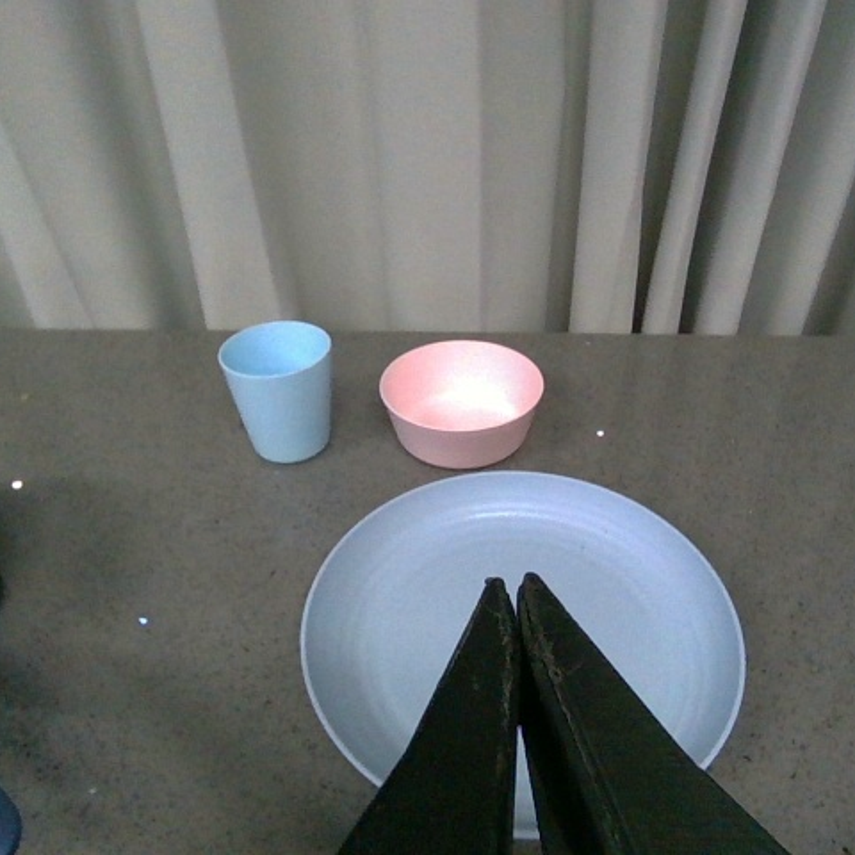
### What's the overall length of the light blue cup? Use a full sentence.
The physical length of the light blue cup comes to roughly 0.101 m.

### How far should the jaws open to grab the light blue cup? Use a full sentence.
The real width of the light blue cup is roughly 0.066 m.

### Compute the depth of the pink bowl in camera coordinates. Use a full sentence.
From the lens, the pink bowl is about 0.571 m away.

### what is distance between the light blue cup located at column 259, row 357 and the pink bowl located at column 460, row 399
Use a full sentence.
Between the light blue cup located at column 259, row 357 and the pink bowl located at column 460, row 399, the distance is 0.159 m.

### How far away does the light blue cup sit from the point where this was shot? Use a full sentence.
The distance between the lens and the light blue cup is 0.518 m.

